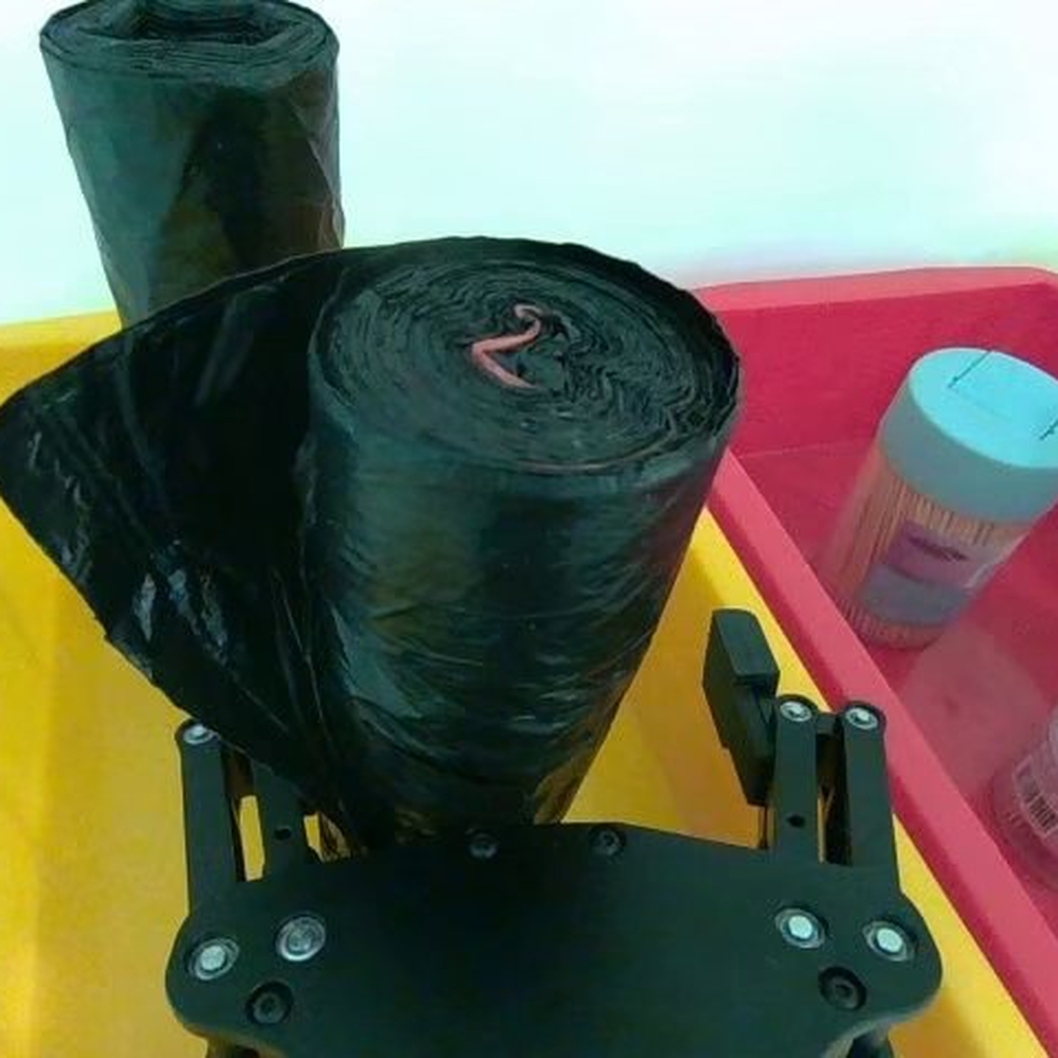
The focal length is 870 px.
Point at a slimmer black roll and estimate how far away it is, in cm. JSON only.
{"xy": [195, 133], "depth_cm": 14.0}
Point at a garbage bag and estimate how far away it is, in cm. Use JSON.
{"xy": [501, 508], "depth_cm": 8.0}
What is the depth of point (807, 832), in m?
0.130
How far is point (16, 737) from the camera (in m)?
0.207
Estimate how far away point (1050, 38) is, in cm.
29.7
